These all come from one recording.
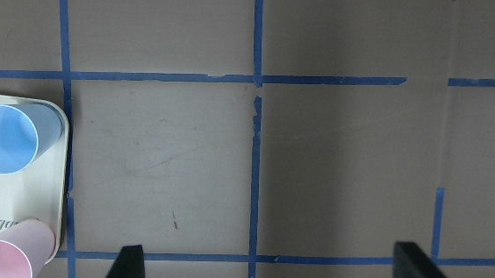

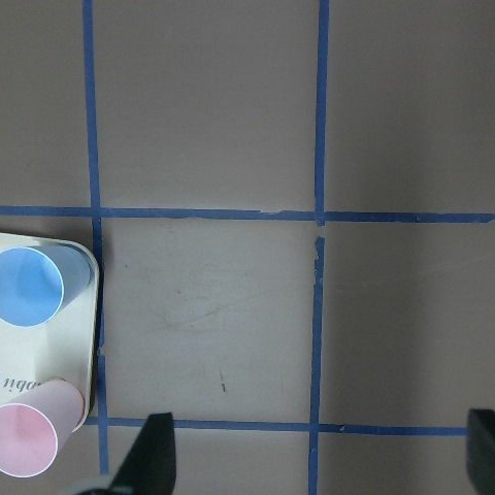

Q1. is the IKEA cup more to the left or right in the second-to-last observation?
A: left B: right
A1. A: left

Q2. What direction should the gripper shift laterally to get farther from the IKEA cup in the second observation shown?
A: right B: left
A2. A: right

